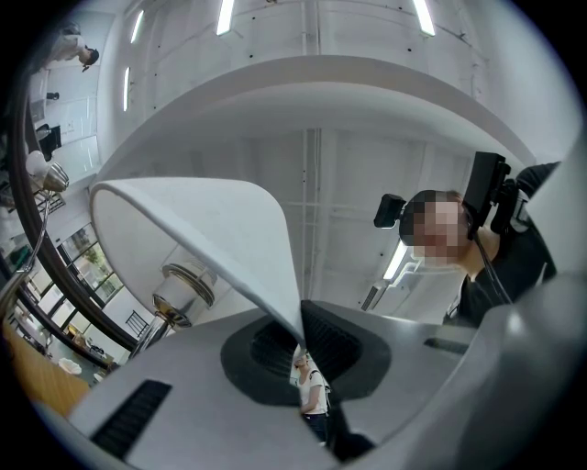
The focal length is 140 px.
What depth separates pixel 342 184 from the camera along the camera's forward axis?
205.2 cm

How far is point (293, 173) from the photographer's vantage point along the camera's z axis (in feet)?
6.952

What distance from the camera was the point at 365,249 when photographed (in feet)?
8.349

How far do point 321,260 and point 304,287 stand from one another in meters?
1.037

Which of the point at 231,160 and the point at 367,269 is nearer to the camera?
the point at 231,160

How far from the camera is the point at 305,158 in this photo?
6.286 feet

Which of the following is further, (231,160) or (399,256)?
(231,160)

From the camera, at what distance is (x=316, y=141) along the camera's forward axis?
1.763 m

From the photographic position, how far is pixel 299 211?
2410 mm

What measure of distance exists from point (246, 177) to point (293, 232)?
1375mm

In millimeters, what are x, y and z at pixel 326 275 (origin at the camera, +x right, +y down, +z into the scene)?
(727, 991, 3142)

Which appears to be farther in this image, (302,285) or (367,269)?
(302,285)

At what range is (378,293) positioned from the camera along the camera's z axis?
225.1 cm

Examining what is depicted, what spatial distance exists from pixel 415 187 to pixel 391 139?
868 millimetres

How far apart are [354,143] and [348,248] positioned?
184.5 centimetres

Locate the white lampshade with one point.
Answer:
(211, 230)

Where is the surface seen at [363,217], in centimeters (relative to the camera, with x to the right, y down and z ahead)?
(118.1, -28.8, 224.2)

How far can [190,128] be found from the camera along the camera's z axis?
165.8cm
